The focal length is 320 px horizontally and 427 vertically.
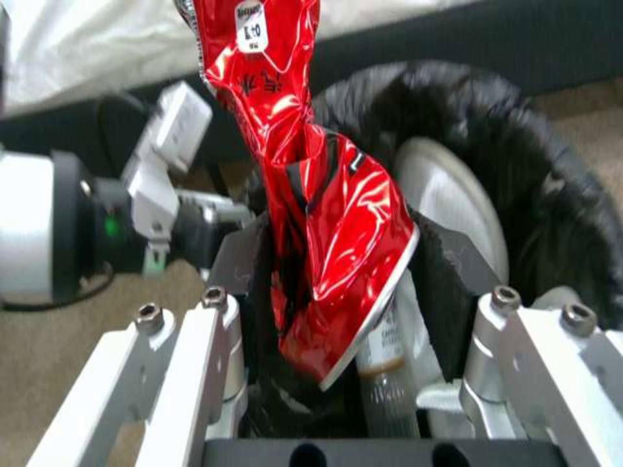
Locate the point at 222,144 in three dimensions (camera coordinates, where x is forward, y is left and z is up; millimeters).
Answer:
(613, 174, 130)

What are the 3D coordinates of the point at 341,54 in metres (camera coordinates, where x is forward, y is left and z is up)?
(0.507, -0.046, 0.216)

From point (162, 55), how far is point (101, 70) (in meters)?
0.10

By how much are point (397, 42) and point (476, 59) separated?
149mm

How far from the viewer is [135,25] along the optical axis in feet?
1.49

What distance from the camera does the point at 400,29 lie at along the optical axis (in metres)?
0.48

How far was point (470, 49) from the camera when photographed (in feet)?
1.71

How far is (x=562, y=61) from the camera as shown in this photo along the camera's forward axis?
54.9cm

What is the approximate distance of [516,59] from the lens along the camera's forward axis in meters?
0.54

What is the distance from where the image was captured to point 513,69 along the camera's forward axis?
21.92 inches

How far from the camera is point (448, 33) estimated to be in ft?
1.62

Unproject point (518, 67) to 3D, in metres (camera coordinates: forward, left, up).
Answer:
(0.552, -0.362, 0.219)

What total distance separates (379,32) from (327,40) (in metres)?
0.08

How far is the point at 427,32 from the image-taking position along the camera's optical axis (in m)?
0.49

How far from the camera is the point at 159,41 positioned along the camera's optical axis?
46.7cm
